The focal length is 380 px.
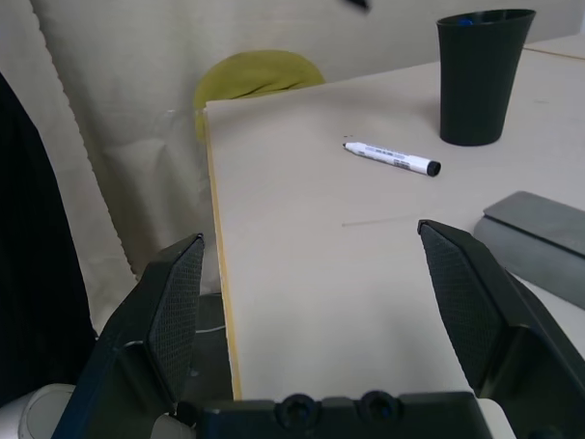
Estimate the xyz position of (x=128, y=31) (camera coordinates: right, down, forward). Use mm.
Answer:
(-377, -434, 866)

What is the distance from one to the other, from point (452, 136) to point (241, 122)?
27.7 centimetres

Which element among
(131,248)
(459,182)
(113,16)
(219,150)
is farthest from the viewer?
(131,248)

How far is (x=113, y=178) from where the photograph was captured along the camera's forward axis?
1.053m

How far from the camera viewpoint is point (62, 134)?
0.885 metres

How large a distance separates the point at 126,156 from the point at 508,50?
947 millimetres

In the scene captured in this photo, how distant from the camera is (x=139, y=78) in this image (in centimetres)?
92.7

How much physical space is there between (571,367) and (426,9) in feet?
3.662

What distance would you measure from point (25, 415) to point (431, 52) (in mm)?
1133

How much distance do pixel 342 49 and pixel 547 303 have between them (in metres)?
0.931

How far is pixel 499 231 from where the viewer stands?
0.226m

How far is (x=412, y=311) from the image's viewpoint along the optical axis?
21.8 cm

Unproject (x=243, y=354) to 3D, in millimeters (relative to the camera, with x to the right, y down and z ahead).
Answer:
(-26, 73, 204)

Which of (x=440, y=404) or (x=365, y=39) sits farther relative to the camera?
(x=365, y=39)

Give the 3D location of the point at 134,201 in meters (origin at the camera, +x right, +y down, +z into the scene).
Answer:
(-0.463, -0.054, 1.110)

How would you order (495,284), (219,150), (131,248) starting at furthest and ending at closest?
(131,248)
(219,150)
(495,284)

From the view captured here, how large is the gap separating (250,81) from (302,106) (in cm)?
47.5

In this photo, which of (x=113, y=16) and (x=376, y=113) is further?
(x=113, y=16)

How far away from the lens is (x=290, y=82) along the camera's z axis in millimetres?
976

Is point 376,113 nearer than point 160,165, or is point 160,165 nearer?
point 376,113

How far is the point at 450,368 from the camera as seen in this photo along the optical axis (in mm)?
186

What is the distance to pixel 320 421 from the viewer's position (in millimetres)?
60

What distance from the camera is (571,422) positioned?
0.222 feet
